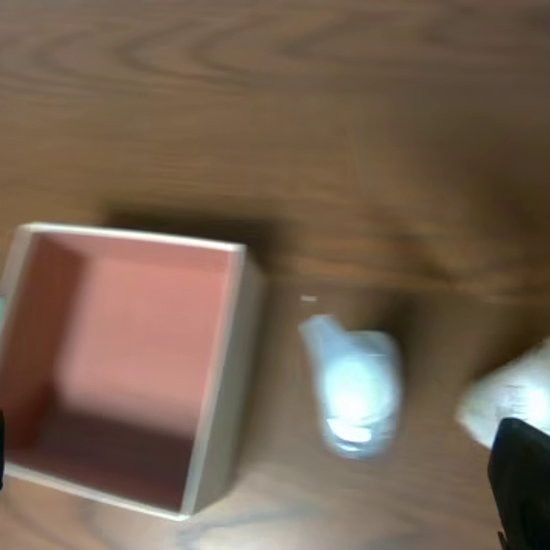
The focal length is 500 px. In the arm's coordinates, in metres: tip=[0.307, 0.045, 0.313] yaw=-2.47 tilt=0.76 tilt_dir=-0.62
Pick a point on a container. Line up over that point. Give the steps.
Container: at (121, 352)
Where the gripper would land: (349, 433)
Gap right in the picture ≈ -0.204 m
Gap up in the picture ≈ 0.070 m
Picture right, in the arm's axes = (cos(yaw), sin(yaw)) = (cos(-2.47), sin(-2.47)) = (-0.783, -0.622)
Picture up, in the arm's axes = (-sin(yaw), cos(yaw)) = (0.622, -0.783)
Move = gap right * picture right + gap up * picture up = -0.204 * (-0.783, -0.622) + 0.070 * (0.622, -0.783) = (0.203, 0.072) m
Goal = tip + move = (0.307, 0.045) + (0.203, 0.072) = (0.510, 0.117) m
Distance to move = sqrt(0.203^2 + 0.072^2) = 0.215 m
Lined up already (within 0.02 m)? 0.215 >= 0.02, so no
